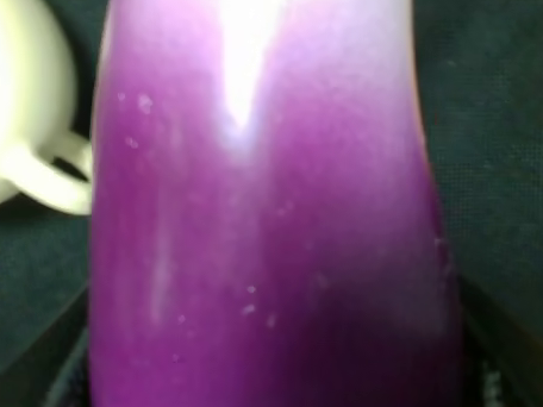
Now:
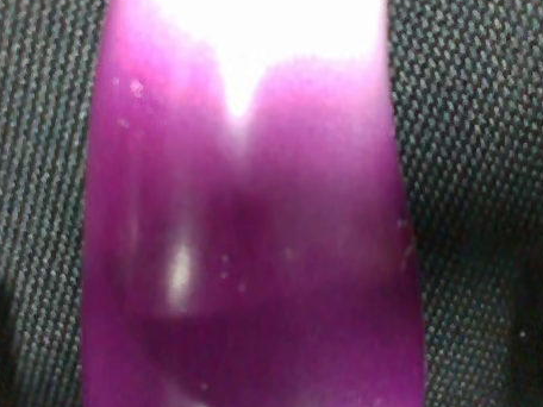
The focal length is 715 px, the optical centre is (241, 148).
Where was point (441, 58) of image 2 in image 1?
out of view
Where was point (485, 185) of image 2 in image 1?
out of view
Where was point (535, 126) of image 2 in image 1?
out of view
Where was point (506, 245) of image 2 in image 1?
out of view
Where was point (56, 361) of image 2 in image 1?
out of view
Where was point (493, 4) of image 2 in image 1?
out of view
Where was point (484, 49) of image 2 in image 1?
out of view
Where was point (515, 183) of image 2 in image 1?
out of view
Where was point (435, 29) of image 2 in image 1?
out of view
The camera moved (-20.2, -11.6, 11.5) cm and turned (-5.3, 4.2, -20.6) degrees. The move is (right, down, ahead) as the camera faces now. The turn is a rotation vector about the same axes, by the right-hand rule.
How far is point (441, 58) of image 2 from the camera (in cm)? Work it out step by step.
Match in image 1: out of view, so can't triangulate
Depth ~ 11.8 cm
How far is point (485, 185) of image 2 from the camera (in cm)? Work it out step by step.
Match in image 1: out of view, so can't triangulate
Depth ~ 12.5 cm
